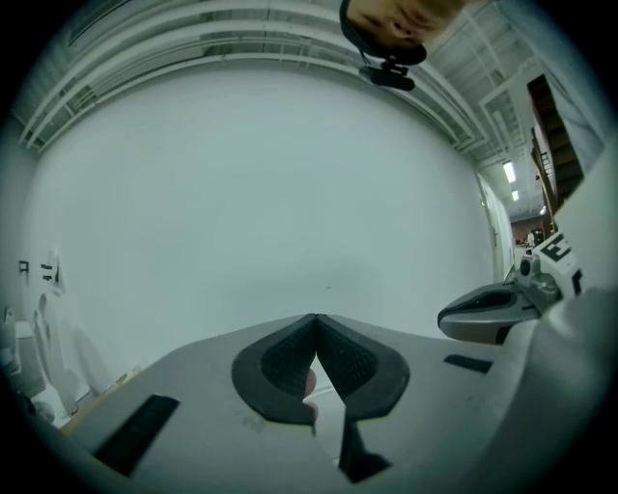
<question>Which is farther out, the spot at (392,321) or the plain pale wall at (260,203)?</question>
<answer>The spot at (392,321) lies farther out.</answer>
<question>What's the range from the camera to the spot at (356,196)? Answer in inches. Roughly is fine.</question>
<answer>25 in or so.</answer>
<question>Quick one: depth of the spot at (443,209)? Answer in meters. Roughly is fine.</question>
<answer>It's about 0.85 m away.</answer>
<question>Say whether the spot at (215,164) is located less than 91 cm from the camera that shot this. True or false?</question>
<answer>true</answer>
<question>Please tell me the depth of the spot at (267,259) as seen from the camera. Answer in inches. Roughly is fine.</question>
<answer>Somewhere near 20 in.</answer>
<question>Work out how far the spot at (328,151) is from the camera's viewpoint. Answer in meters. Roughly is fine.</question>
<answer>Close to 0.63 m.</answer>
